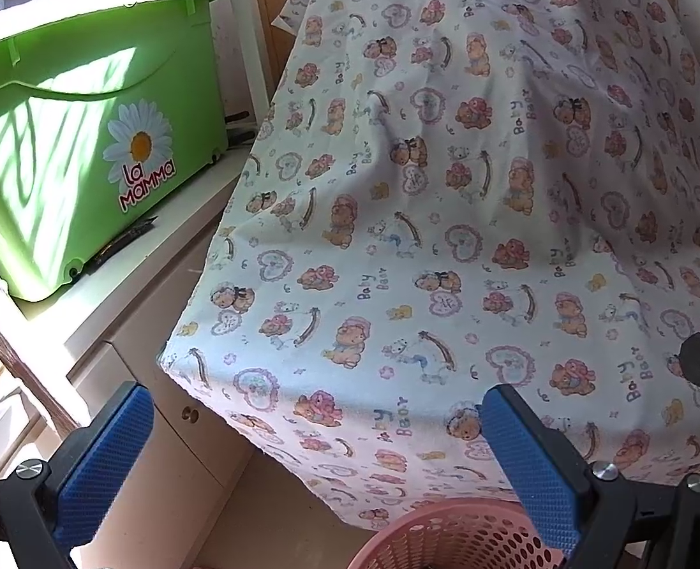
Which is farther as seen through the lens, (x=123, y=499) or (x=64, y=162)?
(x=123, y=499)

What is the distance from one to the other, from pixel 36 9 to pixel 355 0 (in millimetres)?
354

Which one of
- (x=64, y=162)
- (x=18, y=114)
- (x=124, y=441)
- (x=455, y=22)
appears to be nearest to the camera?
(x=124, y=441)

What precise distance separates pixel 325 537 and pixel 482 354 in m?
0.452

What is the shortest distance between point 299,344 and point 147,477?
0.288m

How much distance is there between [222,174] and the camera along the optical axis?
507 mm

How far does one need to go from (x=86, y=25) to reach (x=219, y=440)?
1.813ft

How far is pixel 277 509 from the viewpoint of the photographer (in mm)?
558

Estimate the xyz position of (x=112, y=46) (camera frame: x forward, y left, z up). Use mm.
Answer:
(290, 237, 243)

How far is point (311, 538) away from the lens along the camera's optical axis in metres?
0.517

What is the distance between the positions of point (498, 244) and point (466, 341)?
114 mm

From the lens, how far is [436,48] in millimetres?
333

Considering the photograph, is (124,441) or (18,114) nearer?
(124,441)

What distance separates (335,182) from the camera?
35.1 cm

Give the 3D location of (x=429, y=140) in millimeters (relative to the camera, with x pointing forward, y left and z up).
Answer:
(339, -75, 132)

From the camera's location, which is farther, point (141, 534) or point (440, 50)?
point (141, 534)

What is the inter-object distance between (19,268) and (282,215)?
10.38 inches

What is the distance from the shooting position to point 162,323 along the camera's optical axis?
39.2 centimetres

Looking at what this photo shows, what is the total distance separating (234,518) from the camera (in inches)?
21.55

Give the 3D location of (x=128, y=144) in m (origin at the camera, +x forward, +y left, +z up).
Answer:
(0.359, 0.240, 0.153)

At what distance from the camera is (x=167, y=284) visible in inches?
15.57

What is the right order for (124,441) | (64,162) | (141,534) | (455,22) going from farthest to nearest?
(141,534)
(455,22)
(64,162)
(124,441)

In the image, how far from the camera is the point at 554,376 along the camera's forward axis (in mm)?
226
